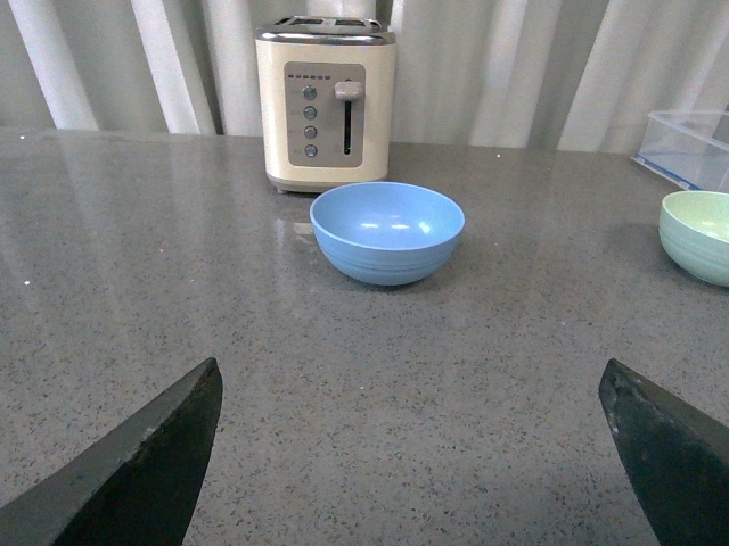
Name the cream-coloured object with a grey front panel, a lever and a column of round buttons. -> A toaster
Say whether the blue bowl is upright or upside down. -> The blue bowl is upright.
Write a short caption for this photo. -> A blue bowl sits in front of a cream toaster on a speckled grey table, with a pale green bowl off to the right.
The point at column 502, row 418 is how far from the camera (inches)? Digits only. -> 11.5
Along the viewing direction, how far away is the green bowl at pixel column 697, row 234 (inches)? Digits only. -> 16.1
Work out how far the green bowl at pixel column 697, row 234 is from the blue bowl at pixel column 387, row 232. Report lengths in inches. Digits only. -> 11.3
